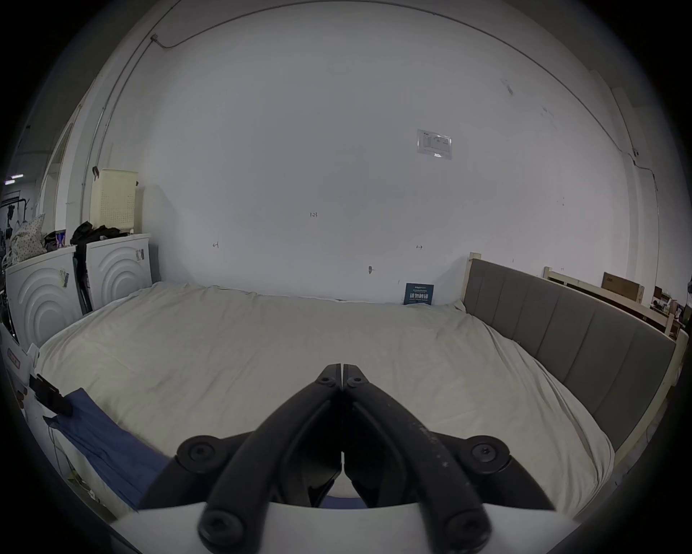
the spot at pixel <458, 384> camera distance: 18.4 in
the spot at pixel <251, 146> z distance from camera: 39.5 in
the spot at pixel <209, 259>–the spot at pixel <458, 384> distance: 57.6 in
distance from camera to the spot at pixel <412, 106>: 36.4 in
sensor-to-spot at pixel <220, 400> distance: 14.2 in
